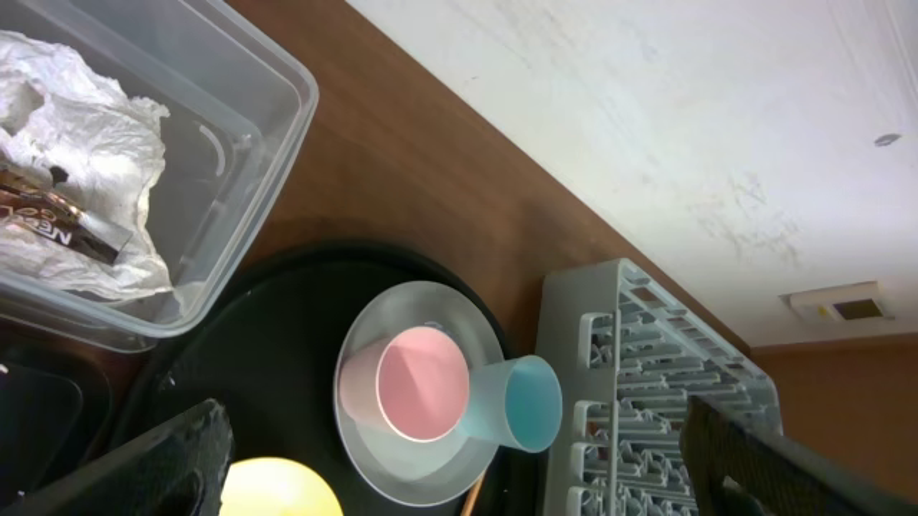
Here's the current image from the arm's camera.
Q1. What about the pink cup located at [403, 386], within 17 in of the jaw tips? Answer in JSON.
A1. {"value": true}

